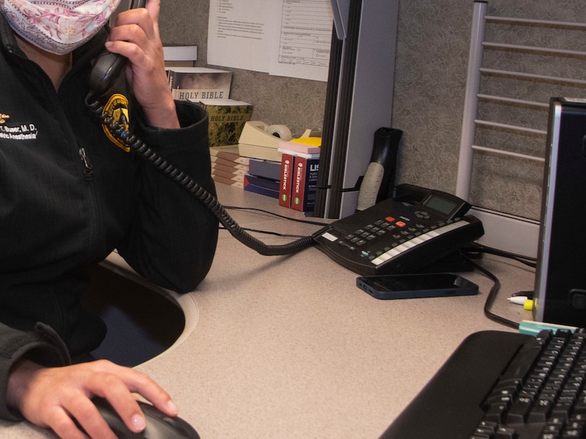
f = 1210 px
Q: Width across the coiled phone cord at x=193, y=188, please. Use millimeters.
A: 11 mm.
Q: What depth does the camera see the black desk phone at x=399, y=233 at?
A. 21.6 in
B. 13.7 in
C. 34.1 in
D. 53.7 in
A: D. 53.7 in
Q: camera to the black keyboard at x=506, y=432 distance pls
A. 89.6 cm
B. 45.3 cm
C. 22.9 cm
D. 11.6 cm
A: A. 89.6 cm
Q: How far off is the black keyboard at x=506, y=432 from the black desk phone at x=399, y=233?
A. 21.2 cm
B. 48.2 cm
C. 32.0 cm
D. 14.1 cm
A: B. 48.2 cm
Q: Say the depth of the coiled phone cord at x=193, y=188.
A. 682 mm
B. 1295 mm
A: B. 1295 mm
